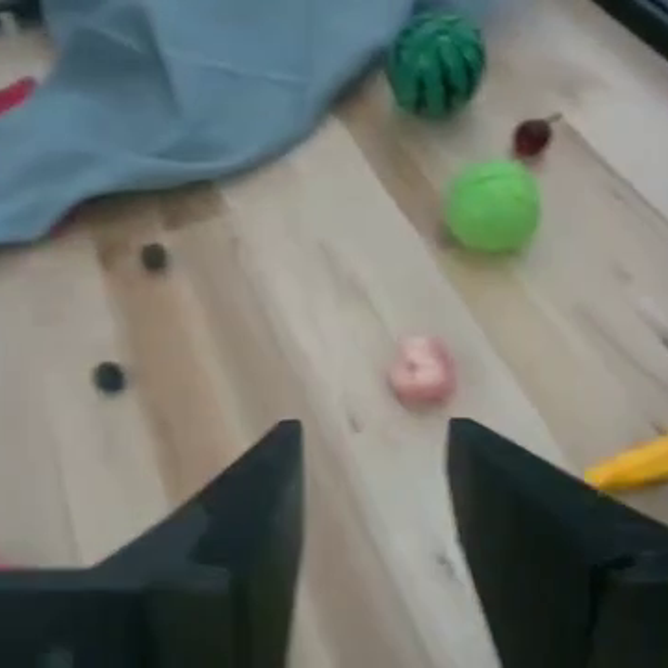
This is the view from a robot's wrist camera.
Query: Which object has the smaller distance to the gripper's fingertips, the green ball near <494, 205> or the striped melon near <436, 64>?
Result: the green ball
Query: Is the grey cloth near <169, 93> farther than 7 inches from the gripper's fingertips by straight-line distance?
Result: yep
